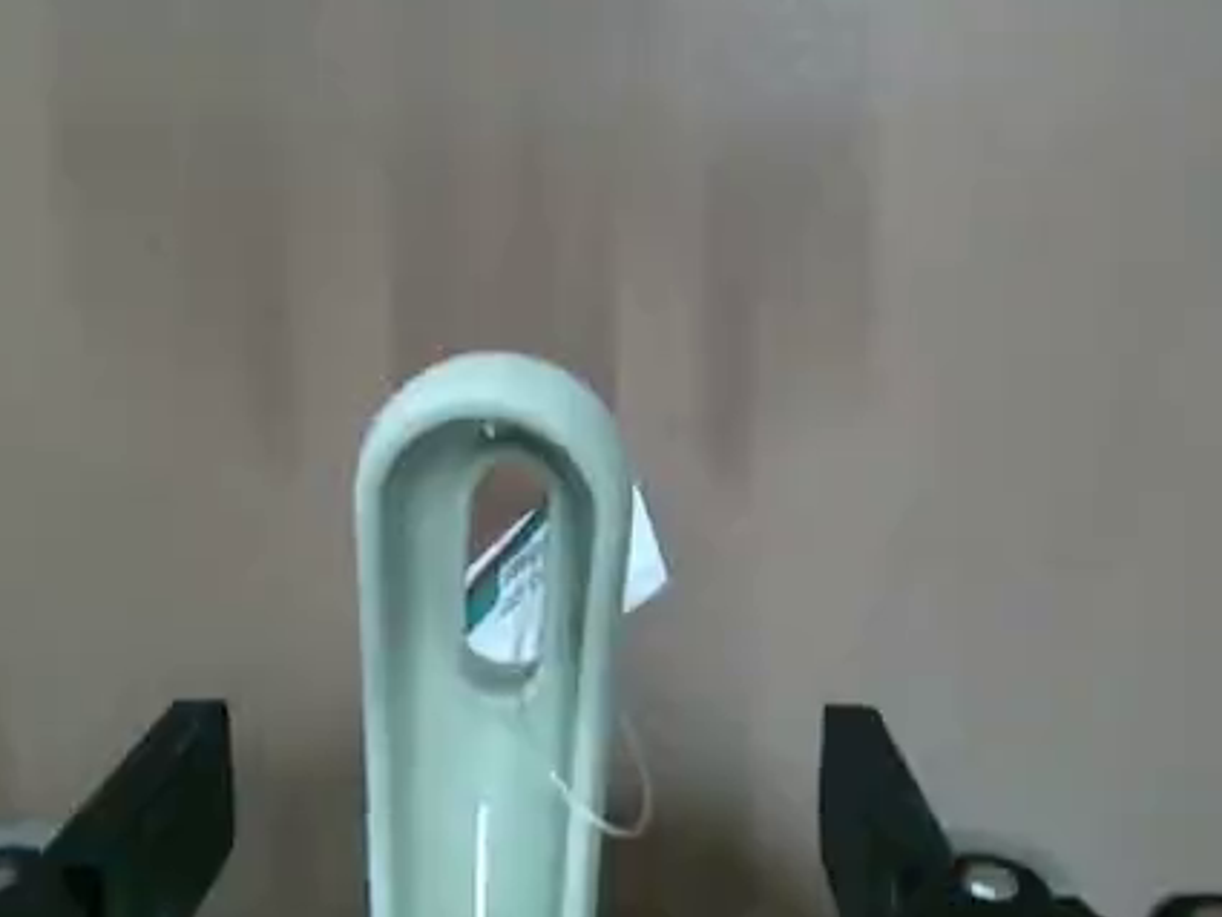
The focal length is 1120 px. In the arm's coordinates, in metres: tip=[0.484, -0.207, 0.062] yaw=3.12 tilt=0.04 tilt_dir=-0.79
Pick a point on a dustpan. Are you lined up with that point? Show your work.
Dustpan: at (481, 760)
Spot straight below the gripper: (532, 731)
Offset right in the image ≈ -0.007 m
Offset up in the image ≈ -0.003 m
Image right, in the arm's axes = (cos(yaw), sin(yaw)) = (cos(3.12), sin(3.12)) = (-1.000, 0.022)
Image up, in the arm's axes = (-sin(yaw), cos(yaw)) = (-0.022, -1.000)
Move = offset right × image right + offset up × image up = -0.007 × (-1.000, 0.022) + (-0.003) × (-0.022, -1.000) = (0.007, 0.003) m
Goal = tip + move = (0.484, -0.207) + (0.007, 0.003) = (0.491, -0.204) m
Distance to move = √(0.007² + 0.003²) = 0.008 m
Lined up (within 0.02 m)? 0.008 < 0.02, so yes
